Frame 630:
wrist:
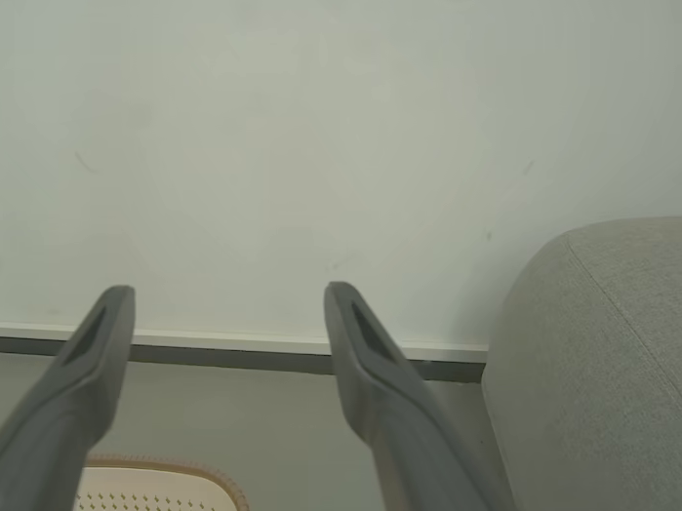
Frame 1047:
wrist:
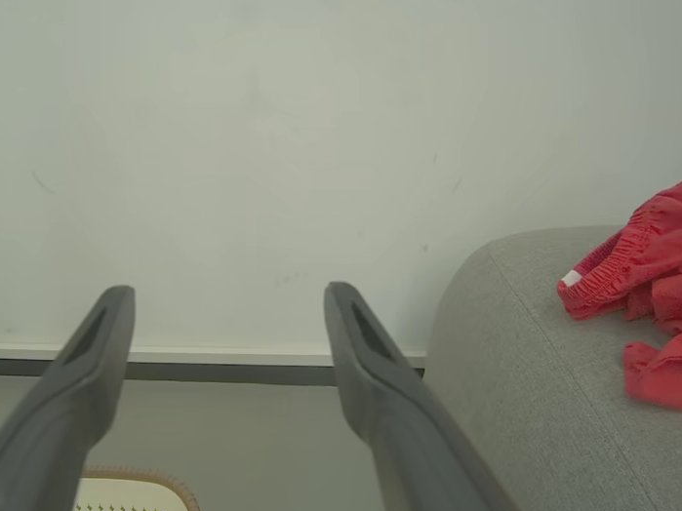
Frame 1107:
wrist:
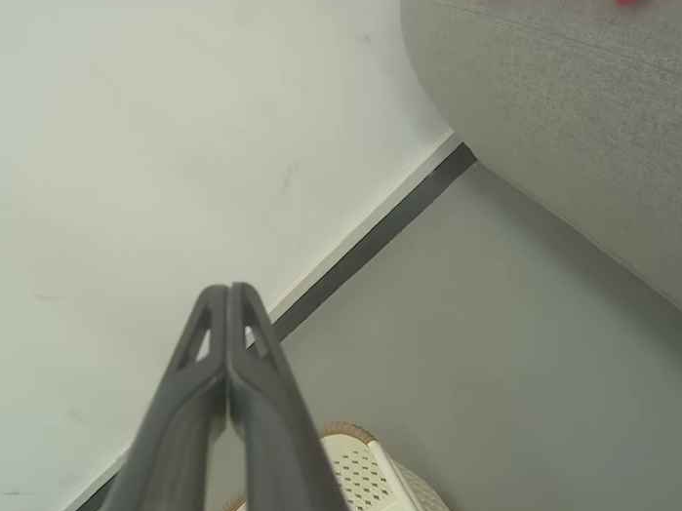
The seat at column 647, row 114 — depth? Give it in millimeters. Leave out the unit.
261
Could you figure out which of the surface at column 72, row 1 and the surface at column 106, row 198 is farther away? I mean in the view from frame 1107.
surface at column 106, row 198
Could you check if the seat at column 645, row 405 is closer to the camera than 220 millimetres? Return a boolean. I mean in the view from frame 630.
false
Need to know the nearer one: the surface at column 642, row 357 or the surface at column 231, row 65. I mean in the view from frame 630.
surface at column 642, row 357
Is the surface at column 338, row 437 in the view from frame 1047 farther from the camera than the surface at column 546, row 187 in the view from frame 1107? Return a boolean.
true
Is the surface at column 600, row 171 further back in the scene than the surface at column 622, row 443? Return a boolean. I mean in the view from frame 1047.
true
